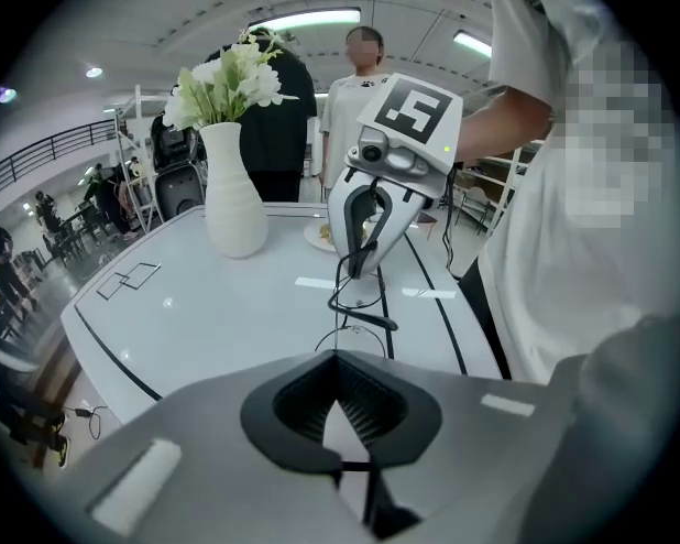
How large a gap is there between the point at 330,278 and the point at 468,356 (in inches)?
7.96

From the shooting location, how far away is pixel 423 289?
230mm

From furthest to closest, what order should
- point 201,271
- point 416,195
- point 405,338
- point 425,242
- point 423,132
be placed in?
point 425,242
point 201,271
point 405,338
point 416,195
point 423,132

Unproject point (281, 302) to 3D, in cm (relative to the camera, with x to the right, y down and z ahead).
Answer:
(-7.5, 3.9, 20.2)

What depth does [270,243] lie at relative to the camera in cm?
30.9

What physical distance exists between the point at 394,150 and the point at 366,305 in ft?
0.556

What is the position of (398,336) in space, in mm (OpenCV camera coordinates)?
(65, 71, 171)

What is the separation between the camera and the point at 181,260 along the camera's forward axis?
0.817ft

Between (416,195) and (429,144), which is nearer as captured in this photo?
(429,144)

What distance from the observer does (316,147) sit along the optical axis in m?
5.080

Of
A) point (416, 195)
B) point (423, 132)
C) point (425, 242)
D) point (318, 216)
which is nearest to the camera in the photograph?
point (423, 132)

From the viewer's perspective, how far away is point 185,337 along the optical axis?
0.469 ft

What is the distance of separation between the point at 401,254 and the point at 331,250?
0.127 m

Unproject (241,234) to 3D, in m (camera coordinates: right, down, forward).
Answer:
(-0.157, -0.061, 0.237)

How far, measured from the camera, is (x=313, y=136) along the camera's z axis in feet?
15.971

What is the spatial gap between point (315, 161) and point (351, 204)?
6.507 m

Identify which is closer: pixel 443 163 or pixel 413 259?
pixel 443 163

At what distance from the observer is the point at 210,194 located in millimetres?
191

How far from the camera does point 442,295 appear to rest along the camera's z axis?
0.723 ft

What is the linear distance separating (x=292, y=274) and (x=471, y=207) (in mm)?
3725

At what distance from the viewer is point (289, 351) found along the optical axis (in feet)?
0.501

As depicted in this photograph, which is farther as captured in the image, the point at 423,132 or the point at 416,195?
the point at 416,195

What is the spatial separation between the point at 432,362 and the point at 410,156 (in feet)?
0.647
